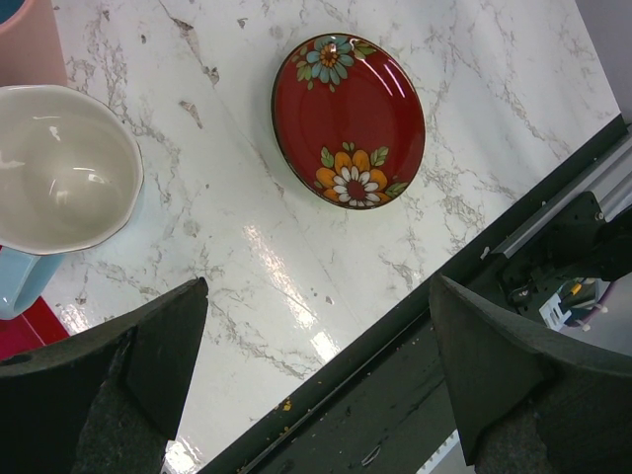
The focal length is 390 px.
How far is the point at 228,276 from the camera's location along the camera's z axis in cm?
32.4

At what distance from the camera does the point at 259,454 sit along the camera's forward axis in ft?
1.09

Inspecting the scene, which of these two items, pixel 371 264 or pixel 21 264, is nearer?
pixel 21 264

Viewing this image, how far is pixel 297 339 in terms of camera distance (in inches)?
13.59

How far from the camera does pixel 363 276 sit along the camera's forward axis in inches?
14.74

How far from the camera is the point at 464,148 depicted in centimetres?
43.2

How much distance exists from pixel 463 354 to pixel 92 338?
9.9 cm

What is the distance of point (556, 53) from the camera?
50.3cm

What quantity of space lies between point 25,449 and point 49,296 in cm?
25.7

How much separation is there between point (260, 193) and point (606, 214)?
48.2 centimetres

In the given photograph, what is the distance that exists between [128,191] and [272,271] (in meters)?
0.13

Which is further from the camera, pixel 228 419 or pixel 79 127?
pixel 228 419

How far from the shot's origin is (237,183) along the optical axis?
1.084 ft

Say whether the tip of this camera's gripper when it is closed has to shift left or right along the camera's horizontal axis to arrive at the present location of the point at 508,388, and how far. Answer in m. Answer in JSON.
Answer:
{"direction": "right", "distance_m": 0.044}

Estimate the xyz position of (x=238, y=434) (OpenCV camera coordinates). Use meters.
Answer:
(-0.069, 0.163, 0.321)

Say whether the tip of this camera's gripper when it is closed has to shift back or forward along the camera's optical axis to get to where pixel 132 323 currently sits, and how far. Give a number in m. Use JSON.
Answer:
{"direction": "back", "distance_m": 0.051}

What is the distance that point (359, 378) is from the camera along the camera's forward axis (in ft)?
1.21

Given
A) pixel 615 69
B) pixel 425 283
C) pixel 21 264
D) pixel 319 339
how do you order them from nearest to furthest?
pixel 21 264 < pixel 319 339 < pixel 425 283 < pixel 615 69

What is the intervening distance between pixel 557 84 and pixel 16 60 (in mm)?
567

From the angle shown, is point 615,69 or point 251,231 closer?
point 251,231

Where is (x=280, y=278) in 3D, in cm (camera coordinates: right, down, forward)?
(-3.6, 3.6, 34.2)

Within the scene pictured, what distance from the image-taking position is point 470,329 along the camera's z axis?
0.355 feet

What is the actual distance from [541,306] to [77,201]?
1.598 feet

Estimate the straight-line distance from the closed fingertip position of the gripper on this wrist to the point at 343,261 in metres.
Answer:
0.22

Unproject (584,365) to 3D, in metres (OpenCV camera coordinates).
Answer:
(0.045, 0.022, 0.065)

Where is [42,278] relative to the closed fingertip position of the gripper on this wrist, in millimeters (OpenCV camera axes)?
(-158, 5, 70)

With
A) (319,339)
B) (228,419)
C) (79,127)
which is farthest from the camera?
(319,339)
